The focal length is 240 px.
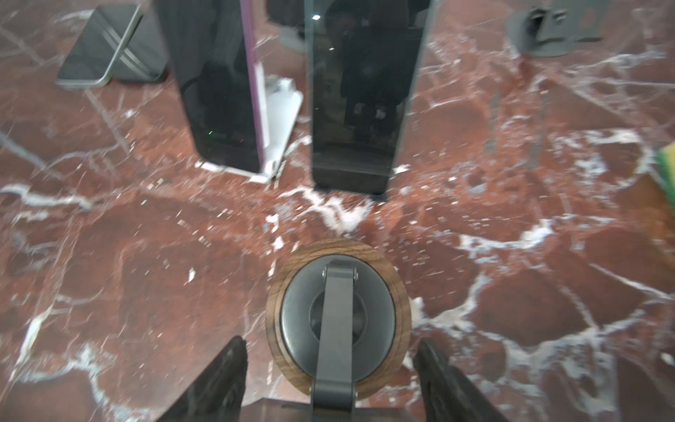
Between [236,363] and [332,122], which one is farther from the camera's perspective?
[332,122]

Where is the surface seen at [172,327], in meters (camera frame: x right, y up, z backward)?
(-0.135, -0.093, -0.205)

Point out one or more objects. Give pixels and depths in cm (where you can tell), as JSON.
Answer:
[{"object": "dark flat phone", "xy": [285, 410]}, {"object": "round phone stand", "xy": [338, 314], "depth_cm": 12.0}]

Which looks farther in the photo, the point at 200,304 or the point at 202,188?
the point at 202,188

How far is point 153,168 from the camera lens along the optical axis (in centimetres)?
26.3

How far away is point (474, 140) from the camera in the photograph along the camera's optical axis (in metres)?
0.256

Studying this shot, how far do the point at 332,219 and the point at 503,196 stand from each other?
0.169 metres

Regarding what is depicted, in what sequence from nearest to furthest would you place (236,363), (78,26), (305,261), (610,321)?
1. (236,363)
2. (305,261)
3. (610,321)
4. (78,26)

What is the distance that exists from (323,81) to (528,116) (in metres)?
0.247

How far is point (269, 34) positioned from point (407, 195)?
28.6 cm

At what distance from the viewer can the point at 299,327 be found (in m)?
0.144

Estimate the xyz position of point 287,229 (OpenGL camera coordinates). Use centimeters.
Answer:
(-4.0, -1.5, -23.1)

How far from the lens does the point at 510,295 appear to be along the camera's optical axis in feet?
0.659

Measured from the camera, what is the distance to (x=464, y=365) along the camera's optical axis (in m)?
0.185

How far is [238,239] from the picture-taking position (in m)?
0.230

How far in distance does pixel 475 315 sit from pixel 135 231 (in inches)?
12.76

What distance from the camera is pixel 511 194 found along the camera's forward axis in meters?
0.232

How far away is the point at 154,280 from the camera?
0.220m
